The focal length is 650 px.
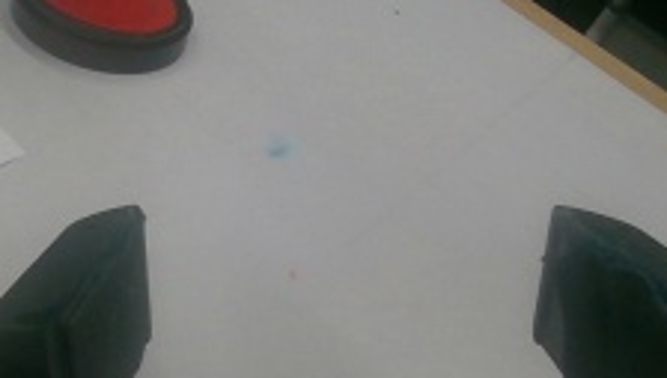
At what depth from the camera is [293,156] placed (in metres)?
0.25

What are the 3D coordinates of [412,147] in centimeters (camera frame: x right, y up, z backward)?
(3.3, 1.7, -28.3)

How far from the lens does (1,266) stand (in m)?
0.17

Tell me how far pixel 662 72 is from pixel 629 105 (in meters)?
1.34

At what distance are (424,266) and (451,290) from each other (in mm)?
12

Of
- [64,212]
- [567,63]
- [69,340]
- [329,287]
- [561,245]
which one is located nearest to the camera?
[69,340]

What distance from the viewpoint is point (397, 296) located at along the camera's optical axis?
0.21m

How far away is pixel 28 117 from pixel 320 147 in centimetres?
10.7

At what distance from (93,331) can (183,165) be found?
14.8cm

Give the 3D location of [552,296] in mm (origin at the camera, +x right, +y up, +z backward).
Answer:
(32, -16, -97)

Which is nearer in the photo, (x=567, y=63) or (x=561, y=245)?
(x=561, y=245)

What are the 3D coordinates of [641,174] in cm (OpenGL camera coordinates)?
(15.9, 0.7, -34.7)

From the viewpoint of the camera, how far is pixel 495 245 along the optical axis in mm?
257

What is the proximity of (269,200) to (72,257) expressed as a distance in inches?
5.64

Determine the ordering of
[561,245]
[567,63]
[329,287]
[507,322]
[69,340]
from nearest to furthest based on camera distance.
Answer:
[69,340]
[561,245]
[329,287]
[507,322]
[567,63]

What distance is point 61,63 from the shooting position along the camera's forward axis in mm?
233

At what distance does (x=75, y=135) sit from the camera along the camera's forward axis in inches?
8.26

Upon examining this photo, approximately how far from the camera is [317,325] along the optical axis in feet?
0.63

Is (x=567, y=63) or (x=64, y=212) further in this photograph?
(x=567, y=63)

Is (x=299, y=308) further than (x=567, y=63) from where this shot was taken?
No

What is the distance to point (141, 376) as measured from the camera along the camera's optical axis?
6.26 inches

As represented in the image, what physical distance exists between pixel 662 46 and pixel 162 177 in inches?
63.44

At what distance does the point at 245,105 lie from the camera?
0.26m
